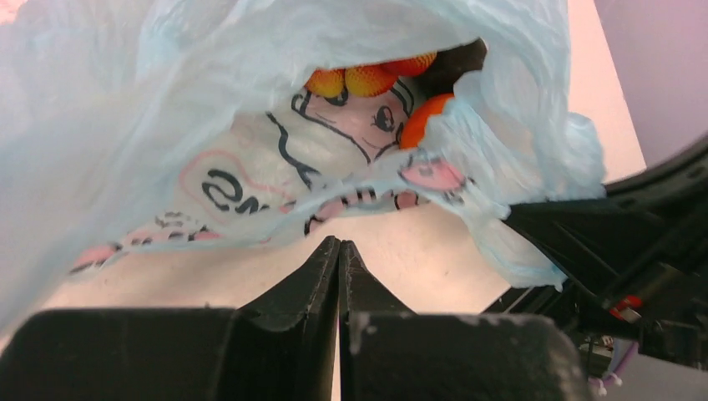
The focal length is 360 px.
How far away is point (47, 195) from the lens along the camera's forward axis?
7.71 inches

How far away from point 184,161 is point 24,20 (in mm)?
114

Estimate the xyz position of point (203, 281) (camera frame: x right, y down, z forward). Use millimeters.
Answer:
(-99, 51, 241)

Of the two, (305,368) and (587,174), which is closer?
(305,368)

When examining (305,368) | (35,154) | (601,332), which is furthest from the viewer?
(601,332)

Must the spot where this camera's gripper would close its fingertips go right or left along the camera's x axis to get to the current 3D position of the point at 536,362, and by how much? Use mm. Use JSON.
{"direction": "right", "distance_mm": 21}

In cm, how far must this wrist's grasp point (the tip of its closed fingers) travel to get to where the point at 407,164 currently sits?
9.5

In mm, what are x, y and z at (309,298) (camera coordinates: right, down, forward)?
(-10, 22, 84)

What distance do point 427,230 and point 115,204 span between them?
0.24 meters

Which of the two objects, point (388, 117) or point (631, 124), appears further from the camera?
point (631, 124)

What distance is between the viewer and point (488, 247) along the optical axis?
10.65 inches

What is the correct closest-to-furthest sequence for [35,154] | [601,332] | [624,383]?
[35,154] → [601,332] → [624,383]

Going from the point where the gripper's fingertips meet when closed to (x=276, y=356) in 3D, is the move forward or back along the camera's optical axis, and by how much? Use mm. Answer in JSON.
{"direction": "back", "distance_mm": 103}

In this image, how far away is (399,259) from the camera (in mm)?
317

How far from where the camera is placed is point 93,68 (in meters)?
0.21

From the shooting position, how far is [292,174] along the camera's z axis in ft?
0.90

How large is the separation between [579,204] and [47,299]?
317 mm

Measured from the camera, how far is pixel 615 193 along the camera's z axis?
21.5 cm

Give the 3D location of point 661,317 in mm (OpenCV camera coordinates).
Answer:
(171, 62, 197)

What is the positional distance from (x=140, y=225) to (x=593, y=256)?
282mm

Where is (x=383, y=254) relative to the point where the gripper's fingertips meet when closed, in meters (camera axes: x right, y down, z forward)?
(0.032, 0.025, 0.160)

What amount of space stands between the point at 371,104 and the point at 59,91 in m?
0.22

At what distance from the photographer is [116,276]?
0.715ft

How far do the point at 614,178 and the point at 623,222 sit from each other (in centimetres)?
36.0

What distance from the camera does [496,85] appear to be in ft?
0.68

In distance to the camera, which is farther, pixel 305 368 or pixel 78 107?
pixel 78 107

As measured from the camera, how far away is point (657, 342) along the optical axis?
0.32 meters
